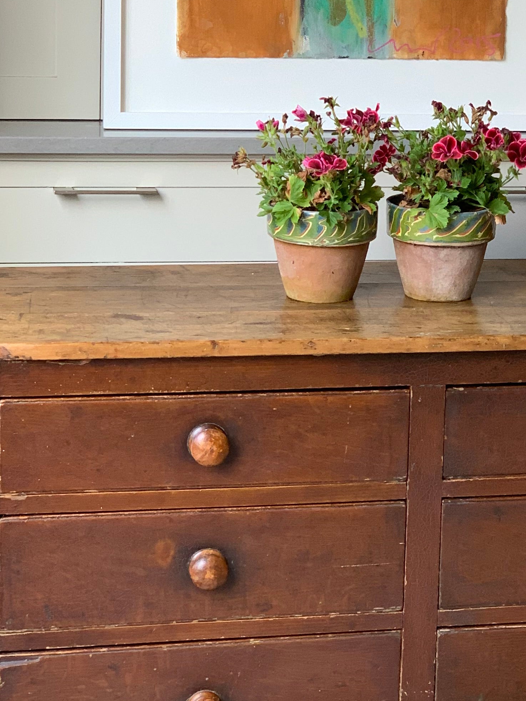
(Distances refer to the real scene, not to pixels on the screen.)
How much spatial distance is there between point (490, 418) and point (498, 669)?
15.0 inches

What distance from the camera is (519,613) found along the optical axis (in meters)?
2.18

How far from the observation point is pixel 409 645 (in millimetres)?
2165

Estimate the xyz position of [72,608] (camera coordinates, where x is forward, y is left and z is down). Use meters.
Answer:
(2.09, 0.26, 0.35)

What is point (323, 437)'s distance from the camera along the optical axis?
2082mm

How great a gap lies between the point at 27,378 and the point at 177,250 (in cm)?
73

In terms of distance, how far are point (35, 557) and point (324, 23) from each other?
1.19 metres

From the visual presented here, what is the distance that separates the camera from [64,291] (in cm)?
223

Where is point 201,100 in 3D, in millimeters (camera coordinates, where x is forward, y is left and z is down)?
(2738, 117, -470)

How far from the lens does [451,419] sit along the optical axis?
210cm

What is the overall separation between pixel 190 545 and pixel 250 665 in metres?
0.20

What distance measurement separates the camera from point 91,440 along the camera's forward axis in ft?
6.70

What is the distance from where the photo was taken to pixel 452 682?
2.19 meters

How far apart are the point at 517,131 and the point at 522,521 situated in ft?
3.08

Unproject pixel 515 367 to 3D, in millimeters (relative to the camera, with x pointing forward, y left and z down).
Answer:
(2090, -360, 25)

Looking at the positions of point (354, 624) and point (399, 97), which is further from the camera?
point (399, 97)

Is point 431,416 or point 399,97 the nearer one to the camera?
point 431,416

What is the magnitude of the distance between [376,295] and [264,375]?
11.3 inches

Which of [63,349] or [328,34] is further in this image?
[328,34]

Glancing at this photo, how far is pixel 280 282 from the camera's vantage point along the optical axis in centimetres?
231

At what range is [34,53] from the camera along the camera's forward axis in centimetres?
277
